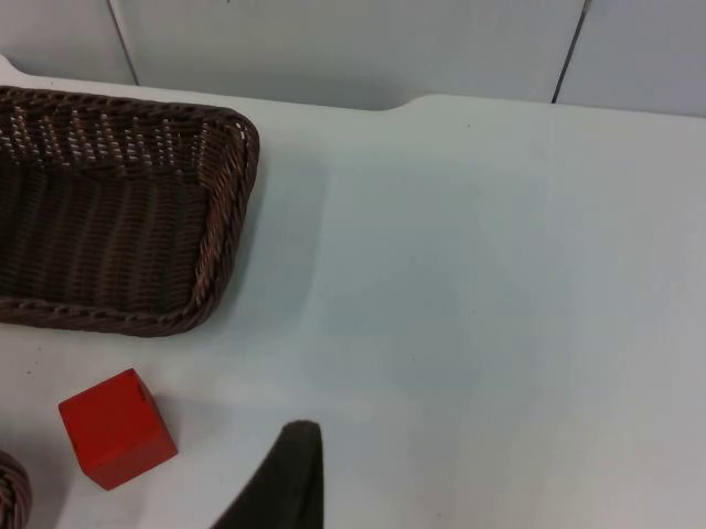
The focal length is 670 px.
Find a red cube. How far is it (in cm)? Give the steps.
Location: (116, 427)
Endpoints: (94, 386), (137, 475)
Apparent size = sqrt((137 - 94)^2 + (475 - 386)^2) = 99 px
Physical size: about 6.4 cm
Depth = focal length * physical size / apparent size = 670 * 6.4 / 99 = 43.3 cm
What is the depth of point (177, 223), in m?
0.53
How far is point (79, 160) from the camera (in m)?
0.55
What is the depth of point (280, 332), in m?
0.49
